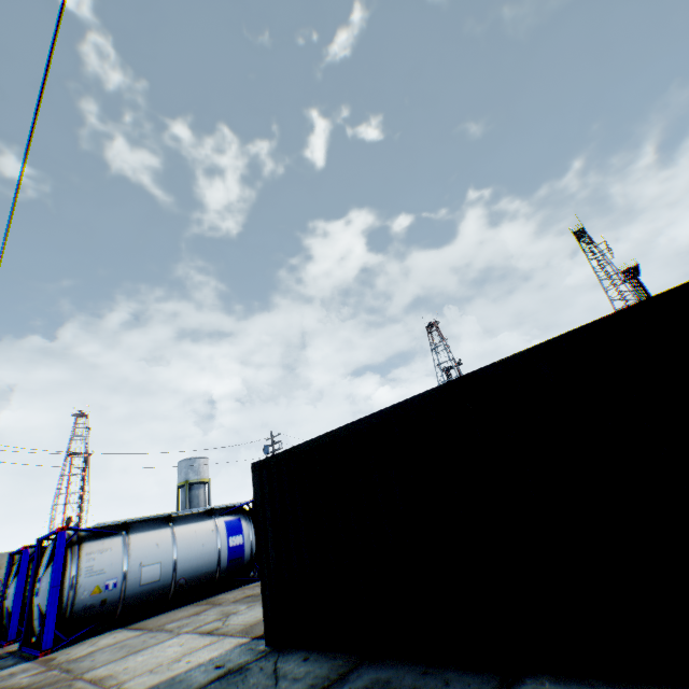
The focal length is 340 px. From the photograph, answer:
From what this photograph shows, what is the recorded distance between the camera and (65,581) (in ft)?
32.0

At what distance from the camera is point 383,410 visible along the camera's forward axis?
5.22 metres

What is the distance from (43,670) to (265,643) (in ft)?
19.1

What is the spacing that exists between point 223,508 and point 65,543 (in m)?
5.54

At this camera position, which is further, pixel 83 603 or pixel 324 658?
pixel 83 603

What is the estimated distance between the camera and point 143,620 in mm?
10672

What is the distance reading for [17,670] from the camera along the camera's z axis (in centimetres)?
803

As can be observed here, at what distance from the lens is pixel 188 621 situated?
357 inches

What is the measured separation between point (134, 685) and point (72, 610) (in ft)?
21.2

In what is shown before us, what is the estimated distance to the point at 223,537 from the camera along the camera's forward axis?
43.7ft

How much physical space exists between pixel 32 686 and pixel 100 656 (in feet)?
4.15

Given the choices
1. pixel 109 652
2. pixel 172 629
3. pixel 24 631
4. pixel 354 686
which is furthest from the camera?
pixel 24 631

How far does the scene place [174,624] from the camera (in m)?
9.07

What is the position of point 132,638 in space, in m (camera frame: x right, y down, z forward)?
(-5.25, 7.31, 8.55)

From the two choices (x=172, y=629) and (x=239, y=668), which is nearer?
(x=239, y=668)

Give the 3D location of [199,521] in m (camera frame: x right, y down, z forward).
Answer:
(-5.54, 6.78, 13.19)

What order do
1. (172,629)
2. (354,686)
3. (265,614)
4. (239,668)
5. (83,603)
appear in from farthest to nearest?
(83,603) → (172,629) → (265,614) → (239,668) → (354,686)

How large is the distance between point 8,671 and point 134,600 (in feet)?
9.81

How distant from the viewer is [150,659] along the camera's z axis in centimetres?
656

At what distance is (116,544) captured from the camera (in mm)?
11023

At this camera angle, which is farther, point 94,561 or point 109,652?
point 94,561

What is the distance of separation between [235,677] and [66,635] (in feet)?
28.7

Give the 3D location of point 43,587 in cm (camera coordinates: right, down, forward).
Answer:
(-876, 707, 1003)
